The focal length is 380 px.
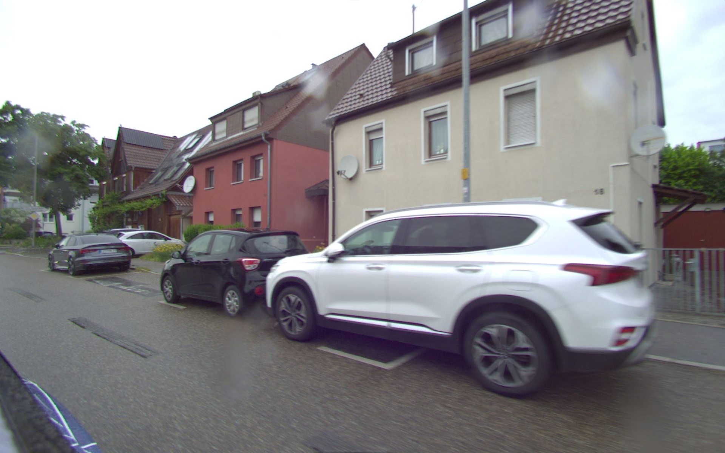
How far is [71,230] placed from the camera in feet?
182

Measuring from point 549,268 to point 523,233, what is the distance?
0.39 meters

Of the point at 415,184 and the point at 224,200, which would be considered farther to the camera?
the point at 224,200

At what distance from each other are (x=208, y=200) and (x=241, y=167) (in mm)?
3001

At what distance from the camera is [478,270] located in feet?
11.2

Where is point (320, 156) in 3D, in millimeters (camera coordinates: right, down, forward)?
(-1771, -3293, 18427)

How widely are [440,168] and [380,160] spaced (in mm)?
2667

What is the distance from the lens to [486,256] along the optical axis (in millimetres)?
3426

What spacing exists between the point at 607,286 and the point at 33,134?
34012 millimetres

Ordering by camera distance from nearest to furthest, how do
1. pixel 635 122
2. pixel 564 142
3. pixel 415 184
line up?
pixel 635 122 < pixel 564 142 < pixel 415 184

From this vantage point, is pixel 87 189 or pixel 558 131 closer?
pixel 558 131

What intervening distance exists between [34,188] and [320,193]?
2262 cm

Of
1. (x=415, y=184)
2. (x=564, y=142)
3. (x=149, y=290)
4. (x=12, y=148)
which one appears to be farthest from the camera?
(x=12, y=148)

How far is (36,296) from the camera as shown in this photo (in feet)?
30.3

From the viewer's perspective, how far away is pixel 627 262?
2.85 meters

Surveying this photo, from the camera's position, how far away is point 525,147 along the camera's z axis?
907 centimetres

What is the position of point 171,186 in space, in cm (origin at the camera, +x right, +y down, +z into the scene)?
(-1222, -248, 2486)

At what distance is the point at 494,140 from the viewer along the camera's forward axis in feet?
31.5

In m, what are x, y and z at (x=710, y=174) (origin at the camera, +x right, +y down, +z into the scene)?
(16.68, -2.30, 17.78)

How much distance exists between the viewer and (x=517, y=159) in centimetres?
918

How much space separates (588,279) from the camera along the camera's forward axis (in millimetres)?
2902

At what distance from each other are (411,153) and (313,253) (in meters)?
7.22

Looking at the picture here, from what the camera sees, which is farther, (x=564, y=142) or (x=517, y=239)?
(x=564, y=142)
